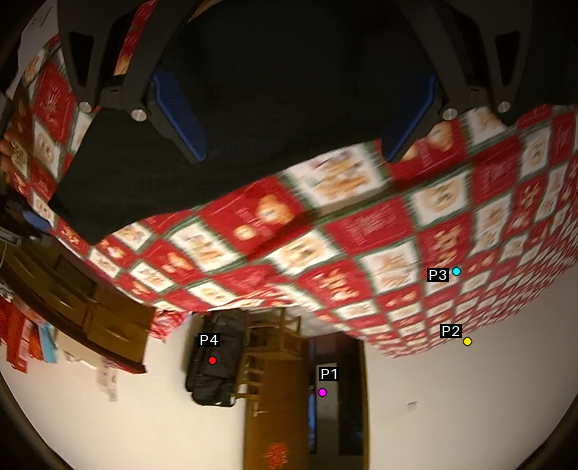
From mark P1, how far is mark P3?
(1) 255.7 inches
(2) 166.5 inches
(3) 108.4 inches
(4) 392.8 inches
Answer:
(2) 166.5 inches
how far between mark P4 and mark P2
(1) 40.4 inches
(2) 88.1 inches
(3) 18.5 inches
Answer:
(2) 88.1 inches
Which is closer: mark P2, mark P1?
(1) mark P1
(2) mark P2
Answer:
(2) mark P2
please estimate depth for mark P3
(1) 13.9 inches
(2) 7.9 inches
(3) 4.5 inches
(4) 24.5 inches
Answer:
(1) 13.9 inches
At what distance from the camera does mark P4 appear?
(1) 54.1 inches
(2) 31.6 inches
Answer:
(1) 54.1 inches
